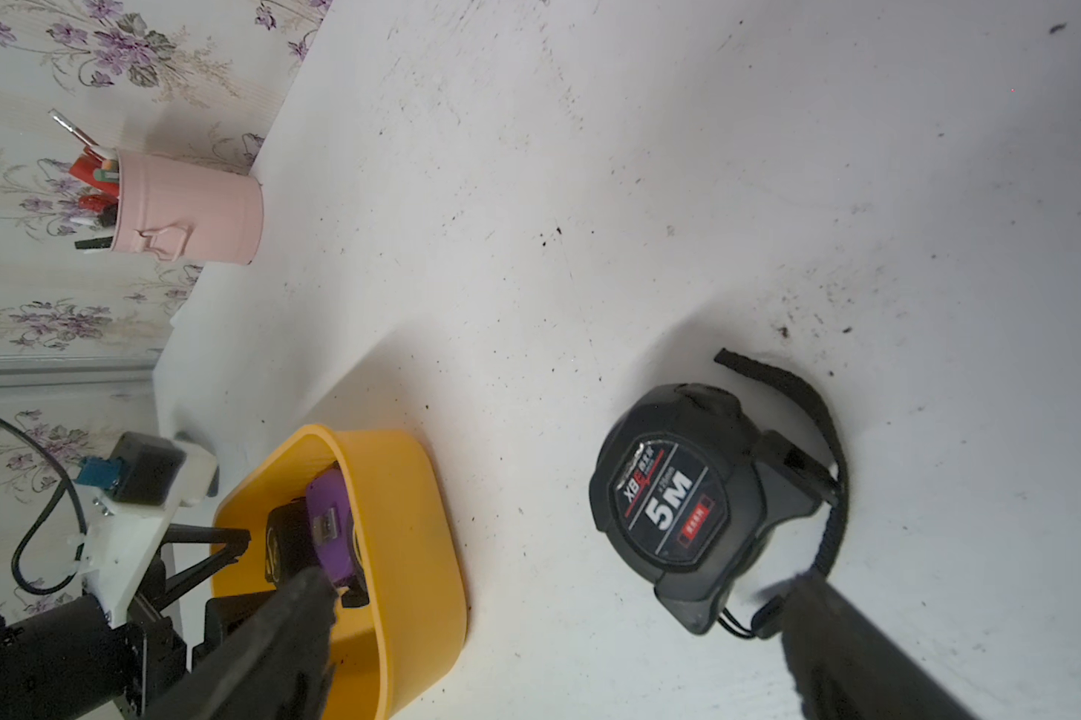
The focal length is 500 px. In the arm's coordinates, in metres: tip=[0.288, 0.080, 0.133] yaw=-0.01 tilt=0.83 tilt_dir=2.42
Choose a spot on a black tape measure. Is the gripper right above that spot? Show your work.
Black tape measure: at (694, 486)
Where the gripper would land: (726, 490)
Offset right in the image ≈ -0.011 m
Offset up in the image ≈ 0.000 m
Image right, in the arm's axes = (cos(yaw), sin(yaw)) = (cos(-0.01), sin(-0.01)) = (1.000, -0.010)
Image up, in the arm's axes = (-sin(yaw), cos(yaw)) = (0.010, 1.000)
Move = offset right × image right + offset up × image up = -0.011 × (1.000, -0.010) + 0.000 × (0.010, 1.000) = (-0.011, 0.000) m
Goal = tip + move = (0.288, 0.080) + (-0.011, 0.000) = (0.277, 0.080) m
Length of the move = √((-0.011)² + 0.000²) = 0.011 m
Lined up (within 0.02 m)? 0.011 < 0.02, so yes
